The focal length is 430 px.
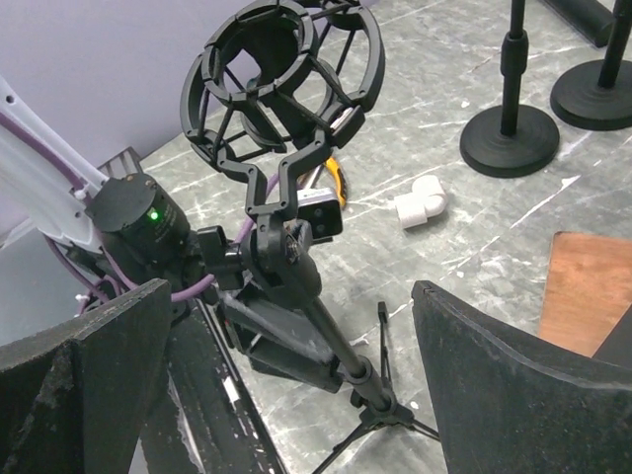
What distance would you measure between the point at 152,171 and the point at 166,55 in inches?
7.51

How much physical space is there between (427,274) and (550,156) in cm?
19.8

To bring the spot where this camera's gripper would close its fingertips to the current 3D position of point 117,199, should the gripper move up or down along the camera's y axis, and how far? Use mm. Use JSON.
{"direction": "up", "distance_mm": 47}

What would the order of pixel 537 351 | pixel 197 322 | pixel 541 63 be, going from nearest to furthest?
1. pixel 537 351
2. pixel 197 322
3. pixel 541 63

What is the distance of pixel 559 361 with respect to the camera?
0.078 metres

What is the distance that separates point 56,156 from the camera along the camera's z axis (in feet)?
1.070

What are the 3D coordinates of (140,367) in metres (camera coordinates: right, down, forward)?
(-0.050, 0.037, 0.120)

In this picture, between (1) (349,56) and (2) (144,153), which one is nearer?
(1) (349,56)

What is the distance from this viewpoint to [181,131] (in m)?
0.799

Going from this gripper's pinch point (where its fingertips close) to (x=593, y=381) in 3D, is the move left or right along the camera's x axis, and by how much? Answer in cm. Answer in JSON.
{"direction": "right", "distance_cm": 4.9}

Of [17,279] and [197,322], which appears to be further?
[17,279]

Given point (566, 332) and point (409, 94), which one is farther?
point (409, 94)

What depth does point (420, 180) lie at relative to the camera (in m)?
0.496

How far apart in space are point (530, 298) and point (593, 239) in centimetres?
8.4

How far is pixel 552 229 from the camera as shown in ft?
1.474

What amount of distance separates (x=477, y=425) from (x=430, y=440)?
1.065 ft

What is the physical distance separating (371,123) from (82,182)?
1.319 ft

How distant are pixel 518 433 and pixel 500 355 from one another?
1.4cm

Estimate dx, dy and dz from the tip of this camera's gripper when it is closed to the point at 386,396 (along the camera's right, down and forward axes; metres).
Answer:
(0.063, 0.104, 0.179)

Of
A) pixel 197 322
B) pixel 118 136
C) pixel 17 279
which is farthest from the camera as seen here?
pixel 118 136

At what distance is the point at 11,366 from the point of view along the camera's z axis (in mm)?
73

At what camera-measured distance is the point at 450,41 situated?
26.06 inches

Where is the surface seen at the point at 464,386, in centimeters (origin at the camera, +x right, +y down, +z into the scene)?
(3.5, 3.5, 10.0)

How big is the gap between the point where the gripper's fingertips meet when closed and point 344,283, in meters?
0.344

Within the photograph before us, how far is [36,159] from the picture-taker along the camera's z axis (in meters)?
0.318

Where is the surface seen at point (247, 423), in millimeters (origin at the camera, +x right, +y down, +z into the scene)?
(-70, 190, 435)

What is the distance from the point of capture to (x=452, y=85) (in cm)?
60.9
